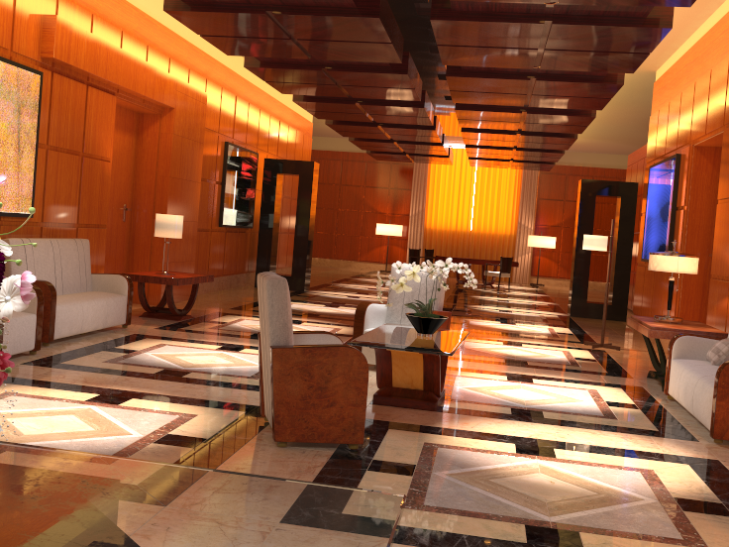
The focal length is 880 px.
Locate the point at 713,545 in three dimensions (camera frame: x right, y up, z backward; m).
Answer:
(1.54, -1.20, -3.98)

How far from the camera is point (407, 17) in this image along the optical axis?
38.5 feet

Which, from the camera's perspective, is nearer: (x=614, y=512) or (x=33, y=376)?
(x=614, y=512)

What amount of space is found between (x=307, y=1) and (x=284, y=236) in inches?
462

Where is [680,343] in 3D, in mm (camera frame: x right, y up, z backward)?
(2729, -600, -7712)

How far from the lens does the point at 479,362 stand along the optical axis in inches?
361

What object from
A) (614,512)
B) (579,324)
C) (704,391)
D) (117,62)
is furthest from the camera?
(579,324)

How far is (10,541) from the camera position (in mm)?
1349

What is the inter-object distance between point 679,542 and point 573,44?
19.6 feet

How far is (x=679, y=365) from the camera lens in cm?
742

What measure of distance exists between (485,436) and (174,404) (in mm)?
2068

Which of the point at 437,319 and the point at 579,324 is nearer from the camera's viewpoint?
the point at 437,319

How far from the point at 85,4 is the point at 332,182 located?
18.9m

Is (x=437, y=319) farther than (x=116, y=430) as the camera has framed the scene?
Yes

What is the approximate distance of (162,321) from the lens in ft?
33.9

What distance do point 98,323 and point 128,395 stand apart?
2867 mm

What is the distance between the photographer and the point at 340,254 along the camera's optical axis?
2836 centimetres

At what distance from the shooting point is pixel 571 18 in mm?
8022

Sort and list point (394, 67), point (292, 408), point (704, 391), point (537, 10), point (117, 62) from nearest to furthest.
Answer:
point (292, 408)
point (704, 391)
point (537, 10)
point (117, 62)
point (394, 67)

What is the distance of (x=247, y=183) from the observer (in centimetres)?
1616

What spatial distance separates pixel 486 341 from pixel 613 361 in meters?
1.61

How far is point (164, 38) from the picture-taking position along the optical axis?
11.8 meters

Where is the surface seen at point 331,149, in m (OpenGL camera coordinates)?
(-1.08, 4.03, -28.32)
